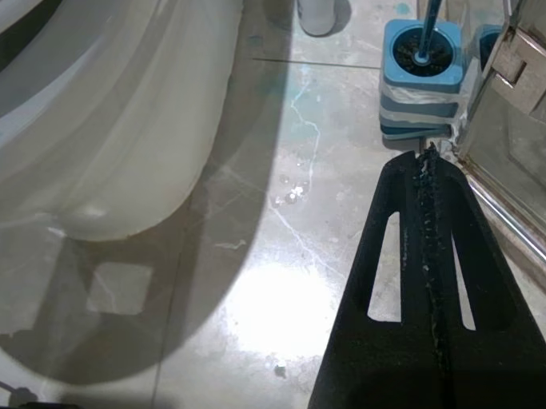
In this image, which is closer: the spot at pixel (34, 169) or the spot at pixel (471, 73)? Answer in a sentence.
Looking at the spot at pixel (34, 169) and the spot at pixel (471, 73), the camera sits closer to the spot at pixel (34, 169).
What's the straight distance from the spot at pixel (120, 222) over to the spot at pixel (202, 299)? Answer in a sentence.
Between the spot at pixel (120, 222) and the spot at pixel (202, 299), the distance is 5.7 in.
At which pixel can you see the metal hinge, and how far away, in inches?
(516, 68), 18.6 in
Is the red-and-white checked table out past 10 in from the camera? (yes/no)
No red-and-white checked table in view, so I can't say.
